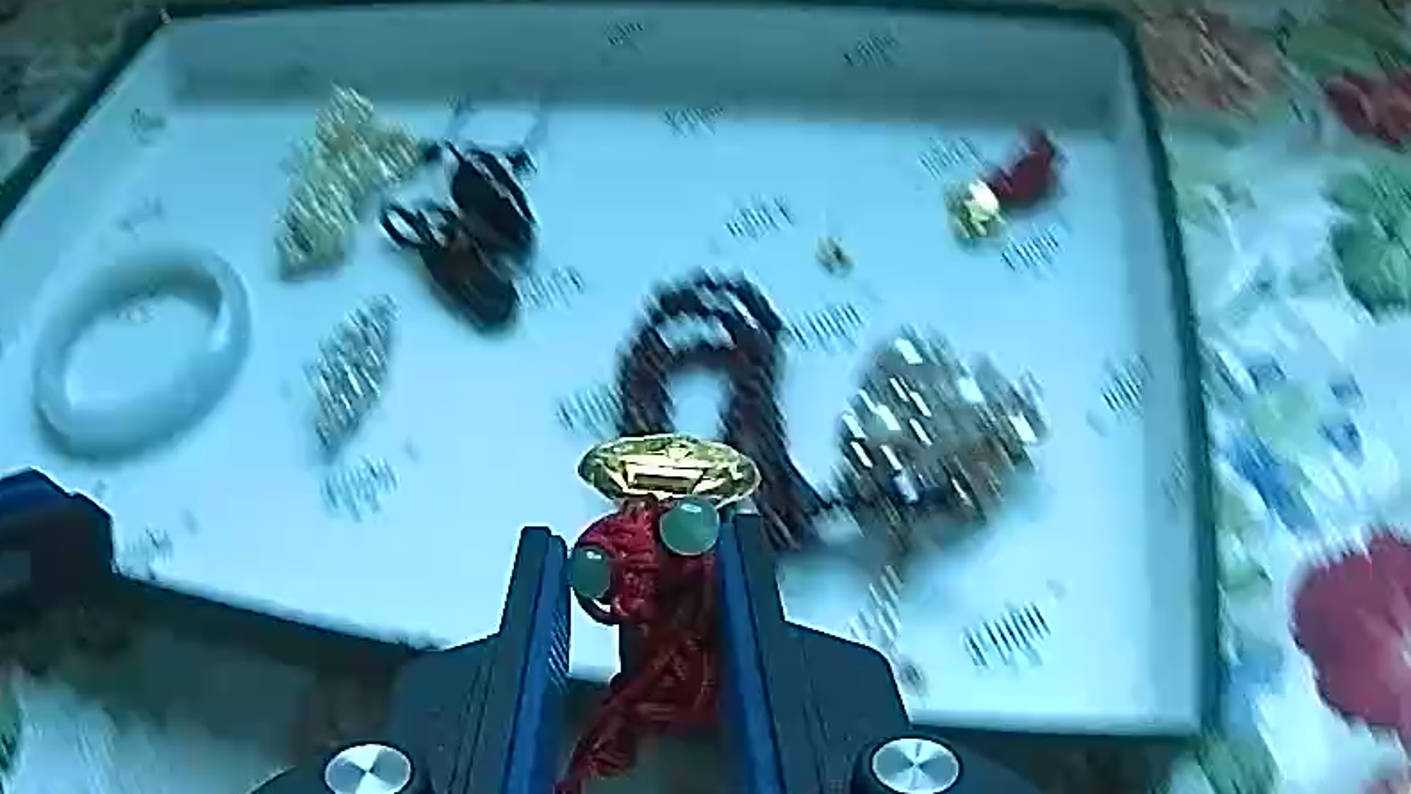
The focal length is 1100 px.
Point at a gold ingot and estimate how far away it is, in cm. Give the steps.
Location: (634, 468)
Edge pixels: (581, 463), (758, 478)
Span in the image = √((758 - 581)² + (478 - 463)²) = 178 px
Real span ≈ 2.2 cm
Depth = focal length · real span / span in the image = 1100 · 2.2 / 178 = 13.6 cm
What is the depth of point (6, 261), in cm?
30.3
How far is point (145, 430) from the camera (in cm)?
26.7
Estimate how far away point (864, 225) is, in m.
0.289
